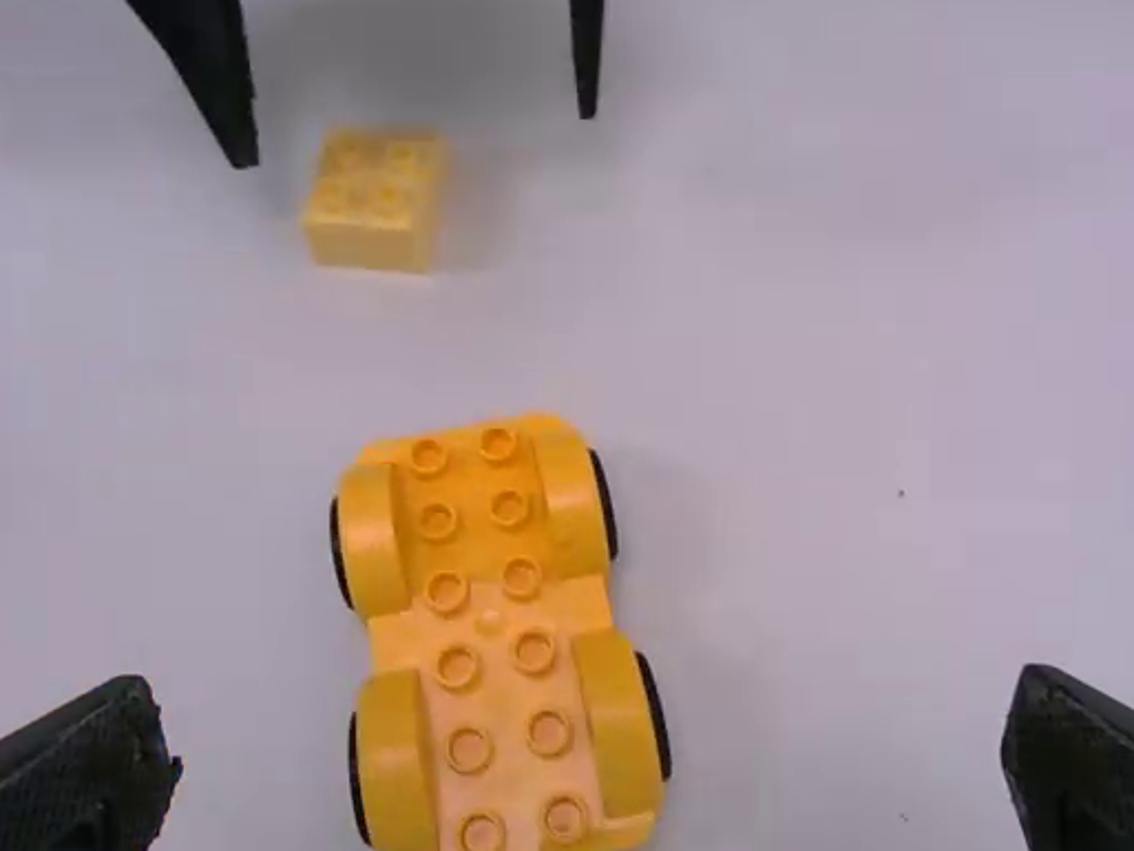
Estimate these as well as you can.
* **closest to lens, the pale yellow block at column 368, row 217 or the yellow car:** the yellow car
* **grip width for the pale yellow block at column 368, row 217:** 1.3 inches
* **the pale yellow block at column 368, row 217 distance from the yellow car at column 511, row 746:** 5.6 inches
